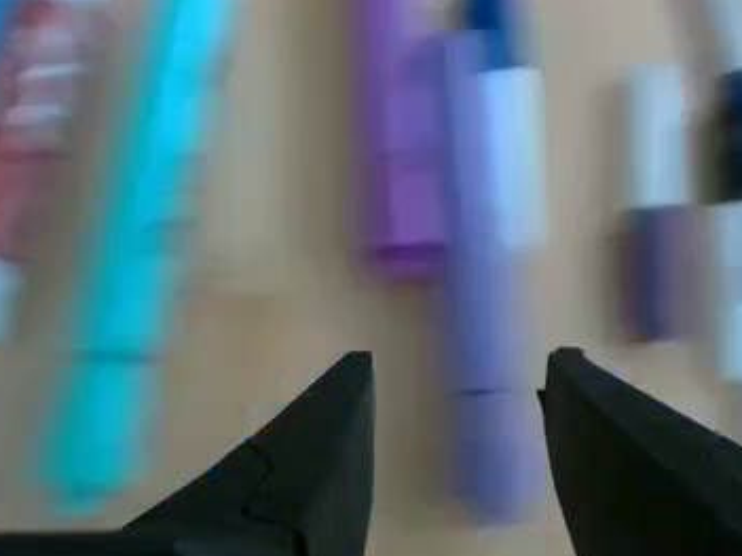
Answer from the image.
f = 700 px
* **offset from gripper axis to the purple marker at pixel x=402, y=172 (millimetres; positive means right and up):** -12, 20
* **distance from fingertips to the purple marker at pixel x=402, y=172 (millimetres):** 72
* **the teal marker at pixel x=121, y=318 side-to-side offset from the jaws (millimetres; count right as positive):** -69
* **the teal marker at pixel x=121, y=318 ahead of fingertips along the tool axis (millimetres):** 33
